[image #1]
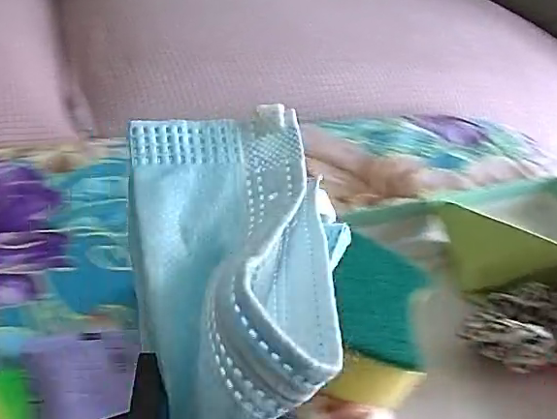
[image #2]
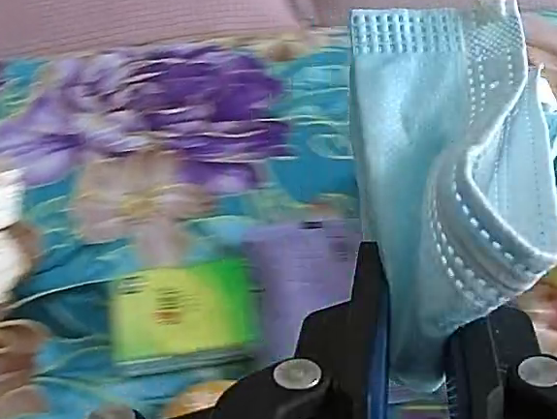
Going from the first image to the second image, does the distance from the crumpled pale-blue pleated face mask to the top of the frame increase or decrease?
decrease
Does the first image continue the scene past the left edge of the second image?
no
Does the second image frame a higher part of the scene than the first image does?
no
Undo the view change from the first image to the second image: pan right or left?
right
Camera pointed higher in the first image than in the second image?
yes
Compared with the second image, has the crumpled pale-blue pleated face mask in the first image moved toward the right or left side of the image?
left
